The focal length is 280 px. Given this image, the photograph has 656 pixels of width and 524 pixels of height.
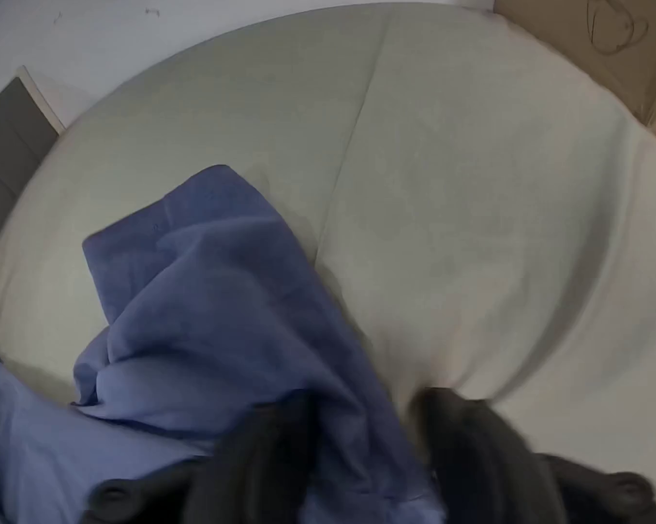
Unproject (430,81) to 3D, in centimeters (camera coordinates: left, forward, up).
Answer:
(-8.8, 20.7, 16.9)

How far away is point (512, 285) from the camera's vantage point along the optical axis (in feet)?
0.349

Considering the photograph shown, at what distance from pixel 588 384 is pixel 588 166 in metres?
0.161

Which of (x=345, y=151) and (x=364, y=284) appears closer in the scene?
(x=364, y=284)

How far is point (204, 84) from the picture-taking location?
306 millimetres

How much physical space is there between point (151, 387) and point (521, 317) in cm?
17.6

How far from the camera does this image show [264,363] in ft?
0.361

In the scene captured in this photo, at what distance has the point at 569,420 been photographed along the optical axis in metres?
0.072

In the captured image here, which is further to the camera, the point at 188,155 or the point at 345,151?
the point at 188,155

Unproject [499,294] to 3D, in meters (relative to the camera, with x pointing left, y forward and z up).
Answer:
(-0.076, 0.106, -0.014)

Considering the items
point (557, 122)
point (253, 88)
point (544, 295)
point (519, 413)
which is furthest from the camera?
point (253, 88)

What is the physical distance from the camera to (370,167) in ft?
0.515

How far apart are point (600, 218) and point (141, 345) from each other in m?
0.278

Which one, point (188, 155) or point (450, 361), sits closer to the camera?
point (450, 361)

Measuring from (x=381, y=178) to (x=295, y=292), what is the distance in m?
0.081

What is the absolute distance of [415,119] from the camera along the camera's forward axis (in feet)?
0.580

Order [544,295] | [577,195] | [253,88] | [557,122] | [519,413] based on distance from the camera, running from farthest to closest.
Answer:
[253,88], [557,122], [577,195], [544,295], [519,413]

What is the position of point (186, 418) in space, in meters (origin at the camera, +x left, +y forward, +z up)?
(0.067, 0.103, -0.069)

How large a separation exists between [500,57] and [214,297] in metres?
0.397

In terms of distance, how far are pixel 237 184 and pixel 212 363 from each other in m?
0.100

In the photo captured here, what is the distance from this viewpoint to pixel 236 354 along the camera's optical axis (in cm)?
11.4

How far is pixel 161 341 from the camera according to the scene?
12.3 centimetres

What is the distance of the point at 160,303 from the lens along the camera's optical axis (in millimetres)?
123
